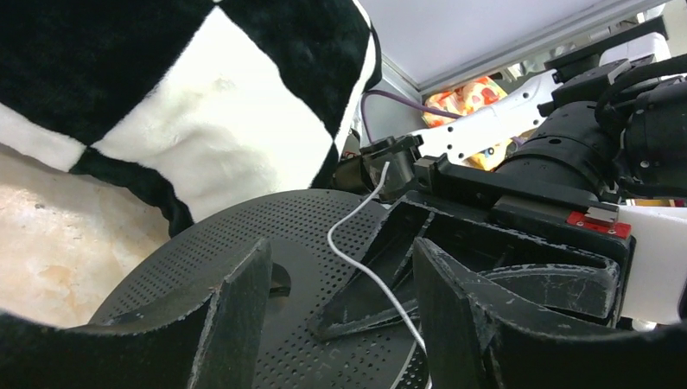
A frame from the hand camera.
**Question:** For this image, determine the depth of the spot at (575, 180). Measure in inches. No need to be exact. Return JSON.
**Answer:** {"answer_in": 7}

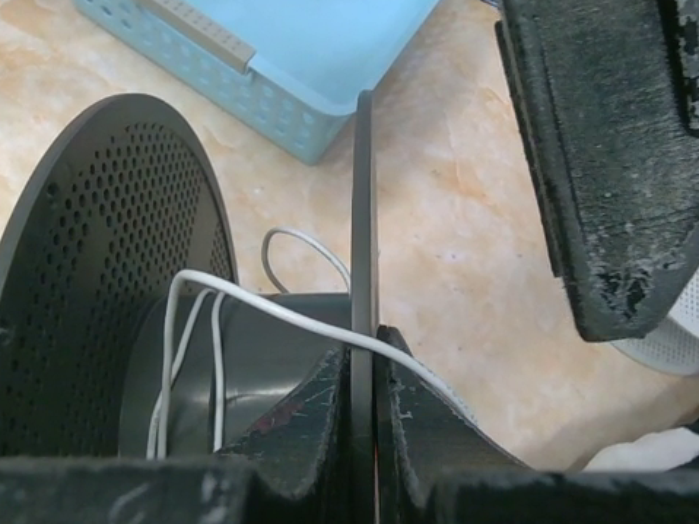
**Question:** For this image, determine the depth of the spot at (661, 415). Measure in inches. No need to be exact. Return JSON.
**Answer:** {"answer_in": 18}

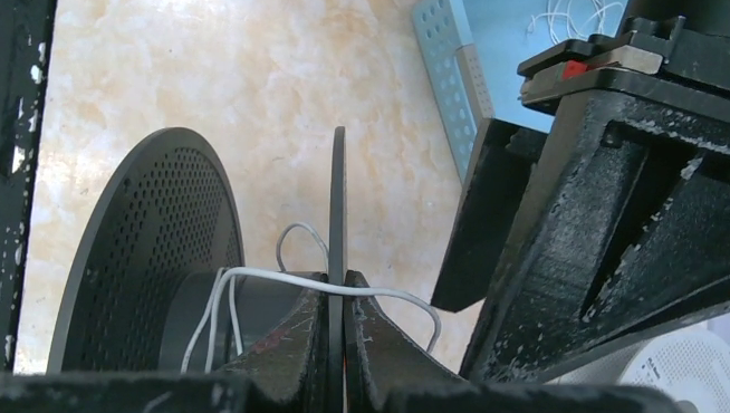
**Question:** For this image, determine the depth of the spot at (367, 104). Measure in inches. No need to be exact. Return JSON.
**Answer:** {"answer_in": 17}

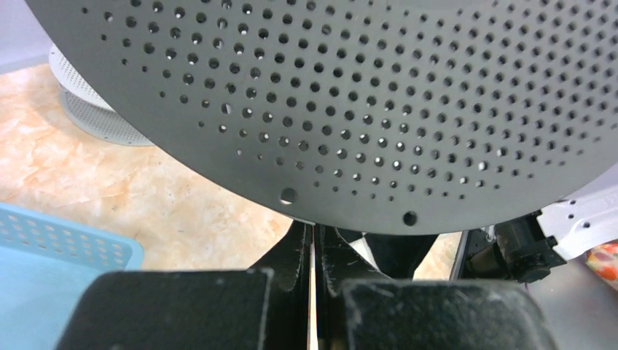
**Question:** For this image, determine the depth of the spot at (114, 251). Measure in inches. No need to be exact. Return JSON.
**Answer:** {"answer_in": 12}

